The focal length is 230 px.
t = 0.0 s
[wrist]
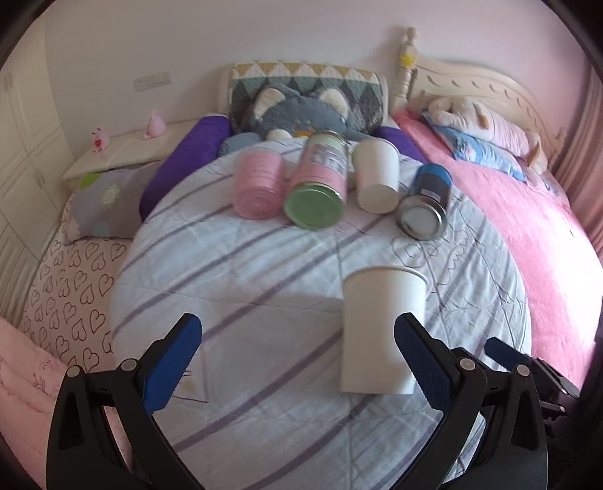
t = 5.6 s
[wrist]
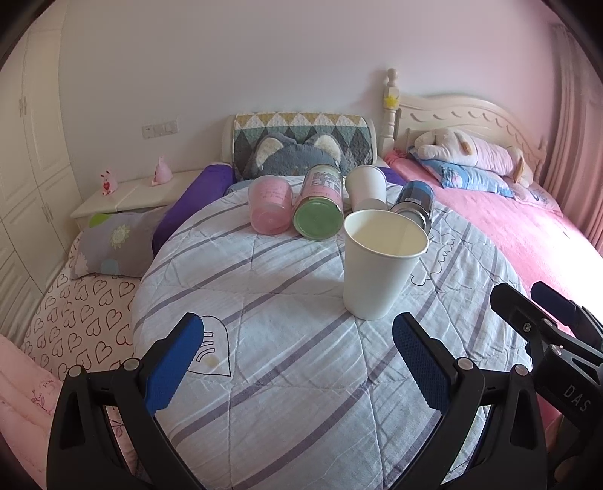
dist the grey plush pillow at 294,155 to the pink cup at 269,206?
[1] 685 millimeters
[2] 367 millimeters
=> [1] 685 millimeters
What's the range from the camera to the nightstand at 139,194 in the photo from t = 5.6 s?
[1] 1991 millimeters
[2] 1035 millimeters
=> [2] 1035 millimeters
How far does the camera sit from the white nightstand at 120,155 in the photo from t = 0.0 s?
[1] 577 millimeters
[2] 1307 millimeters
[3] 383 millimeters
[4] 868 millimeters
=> [4] 868 millimeters
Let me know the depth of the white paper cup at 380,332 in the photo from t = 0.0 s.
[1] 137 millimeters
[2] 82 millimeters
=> [1] 137 millimeters
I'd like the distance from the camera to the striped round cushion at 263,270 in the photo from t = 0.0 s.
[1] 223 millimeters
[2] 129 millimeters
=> [1] 223 millimeters
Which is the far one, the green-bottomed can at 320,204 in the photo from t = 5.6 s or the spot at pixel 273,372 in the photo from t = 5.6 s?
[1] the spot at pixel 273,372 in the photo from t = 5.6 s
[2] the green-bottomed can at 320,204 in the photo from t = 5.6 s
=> [2] the green-bottomed can at 320,204 in the photo from t = 5.6 s
